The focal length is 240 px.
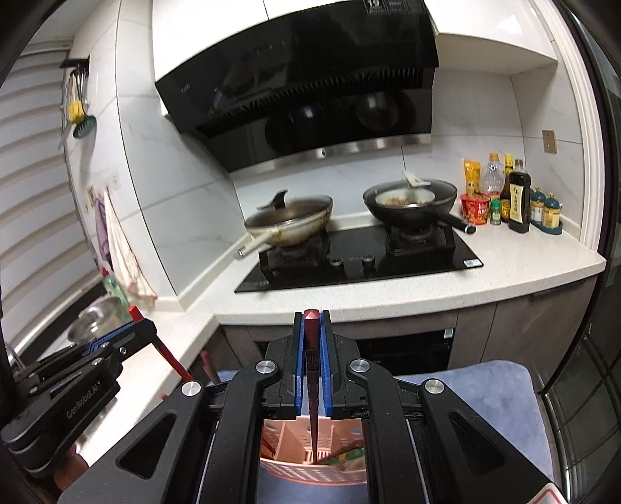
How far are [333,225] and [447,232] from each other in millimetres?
528

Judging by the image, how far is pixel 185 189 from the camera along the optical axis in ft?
2.541

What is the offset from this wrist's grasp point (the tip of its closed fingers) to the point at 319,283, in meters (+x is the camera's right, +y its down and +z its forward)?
(0.020, 0.029, 0.556)

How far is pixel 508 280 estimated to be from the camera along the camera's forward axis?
1.533 ft

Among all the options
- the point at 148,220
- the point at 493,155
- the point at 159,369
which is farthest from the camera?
the point at 493,155

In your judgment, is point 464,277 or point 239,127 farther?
point 239,127

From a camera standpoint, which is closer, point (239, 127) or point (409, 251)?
point (409, 251)

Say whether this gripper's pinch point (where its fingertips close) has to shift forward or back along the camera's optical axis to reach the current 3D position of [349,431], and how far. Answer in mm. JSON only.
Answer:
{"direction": "forward", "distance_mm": 115}

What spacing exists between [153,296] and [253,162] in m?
0.680

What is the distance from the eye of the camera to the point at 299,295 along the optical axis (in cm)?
66.0

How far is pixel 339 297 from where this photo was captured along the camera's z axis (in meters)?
0.609

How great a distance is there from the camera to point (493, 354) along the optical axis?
56.6 centimetres

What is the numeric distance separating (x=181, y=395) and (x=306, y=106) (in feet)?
2.959

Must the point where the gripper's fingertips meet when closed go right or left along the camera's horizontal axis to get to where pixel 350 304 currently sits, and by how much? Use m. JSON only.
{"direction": "right", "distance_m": 0.091}

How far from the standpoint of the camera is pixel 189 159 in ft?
2.613

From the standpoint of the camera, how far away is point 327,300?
2.010 ft

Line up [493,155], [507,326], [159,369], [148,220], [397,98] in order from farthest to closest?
[493,155], [397,98], [148,220], [507,326], [159,369]

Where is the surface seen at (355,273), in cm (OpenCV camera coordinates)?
(12.5, 3.6, 68.9)

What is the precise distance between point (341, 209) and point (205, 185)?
605 millimetres

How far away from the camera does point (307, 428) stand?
0.259 meters

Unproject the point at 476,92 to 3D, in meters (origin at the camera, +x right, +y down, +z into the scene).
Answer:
(0.727, -0.747, 0.674)

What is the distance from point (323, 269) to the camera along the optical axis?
29.83 inches

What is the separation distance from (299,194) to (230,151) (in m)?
0.373

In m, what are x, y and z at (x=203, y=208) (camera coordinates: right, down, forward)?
(-0.435, -0.210, 0.876)

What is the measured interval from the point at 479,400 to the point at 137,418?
0.678 meters

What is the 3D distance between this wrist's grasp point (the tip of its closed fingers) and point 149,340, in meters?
0.121

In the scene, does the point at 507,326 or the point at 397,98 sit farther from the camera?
the point at 397,98
